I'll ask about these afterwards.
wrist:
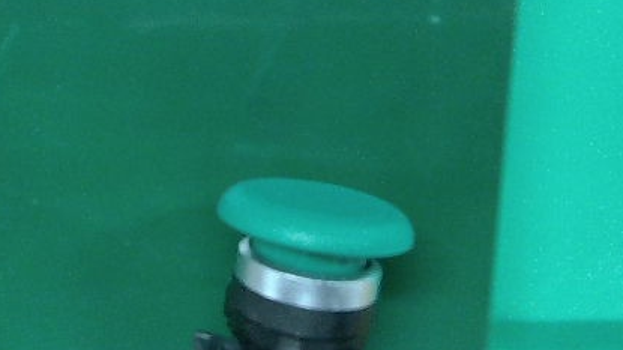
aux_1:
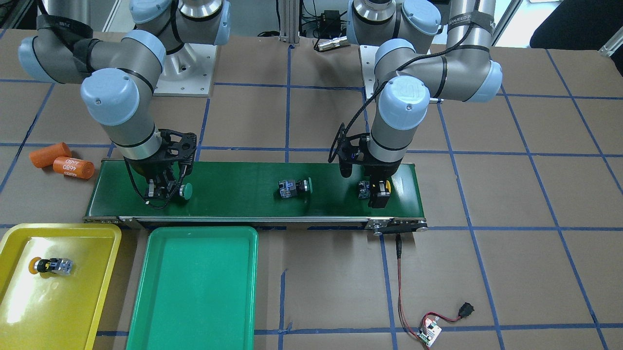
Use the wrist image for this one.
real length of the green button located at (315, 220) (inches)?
1.6 inches.

